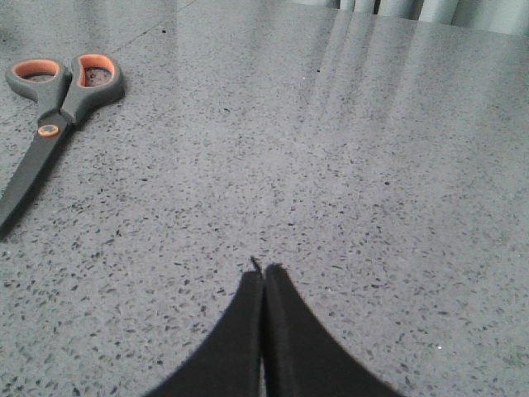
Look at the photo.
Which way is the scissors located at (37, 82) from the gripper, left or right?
left
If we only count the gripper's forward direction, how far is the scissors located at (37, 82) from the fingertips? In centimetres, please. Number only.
19.0
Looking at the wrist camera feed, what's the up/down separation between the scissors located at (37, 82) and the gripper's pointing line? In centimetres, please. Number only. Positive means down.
-4.2
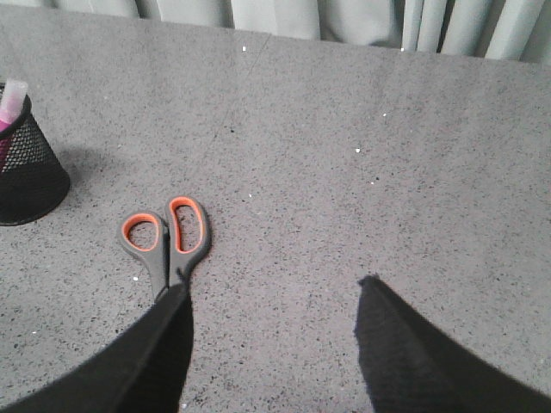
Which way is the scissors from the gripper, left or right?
left
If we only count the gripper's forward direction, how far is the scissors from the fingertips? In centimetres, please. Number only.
21.4
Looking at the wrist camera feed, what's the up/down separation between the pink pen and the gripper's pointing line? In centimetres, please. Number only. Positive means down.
-2.7
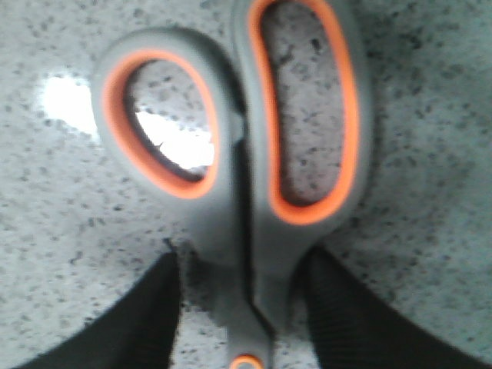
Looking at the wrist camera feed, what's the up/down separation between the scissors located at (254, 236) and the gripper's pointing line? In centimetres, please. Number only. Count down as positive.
-1.4
